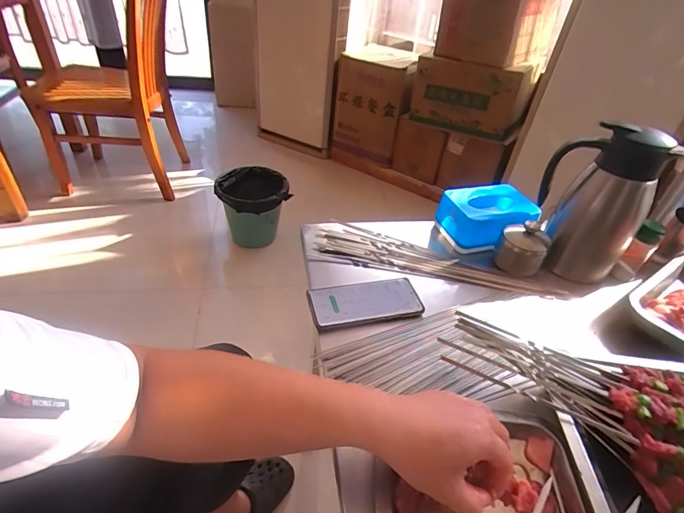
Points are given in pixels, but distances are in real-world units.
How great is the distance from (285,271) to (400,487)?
1.156m

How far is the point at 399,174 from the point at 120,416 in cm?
190.1

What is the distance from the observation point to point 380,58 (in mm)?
1857

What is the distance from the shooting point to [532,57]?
162.5 cm

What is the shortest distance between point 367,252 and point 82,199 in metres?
1.572

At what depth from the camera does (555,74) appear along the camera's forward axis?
147.5cm

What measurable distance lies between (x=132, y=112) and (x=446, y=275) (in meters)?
1.465

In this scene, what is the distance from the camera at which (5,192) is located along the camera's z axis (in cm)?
147.3

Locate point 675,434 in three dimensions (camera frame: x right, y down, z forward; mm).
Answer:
(350, 187, 411)

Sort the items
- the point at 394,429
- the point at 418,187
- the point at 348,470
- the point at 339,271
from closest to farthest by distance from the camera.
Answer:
the point at 394,429 → the point at 348,470 → the point at 339,271 → the point at 418,187

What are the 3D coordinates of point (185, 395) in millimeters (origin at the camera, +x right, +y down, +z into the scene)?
(-140, 125, 351)

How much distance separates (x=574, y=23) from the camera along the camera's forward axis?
4.400 feet

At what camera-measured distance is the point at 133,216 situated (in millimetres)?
1652

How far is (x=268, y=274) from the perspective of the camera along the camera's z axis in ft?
5.066

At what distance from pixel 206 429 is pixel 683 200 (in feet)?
2.879

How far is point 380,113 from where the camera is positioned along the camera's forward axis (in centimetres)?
188.4

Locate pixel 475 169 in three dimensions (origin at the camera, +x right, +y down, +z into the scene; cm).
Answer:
(63.5, -41.4, 186.2)

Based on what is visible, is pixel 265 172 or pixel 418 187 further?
pixel 418 187

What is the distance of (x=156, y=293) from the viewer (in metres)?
1.293

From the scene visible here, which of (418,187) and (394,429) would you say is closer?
(394,429)

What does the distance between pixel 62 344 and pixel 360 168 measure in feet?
6.562

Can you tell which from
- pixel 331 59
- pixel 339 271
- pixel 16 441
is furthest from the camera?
pixel 331 59
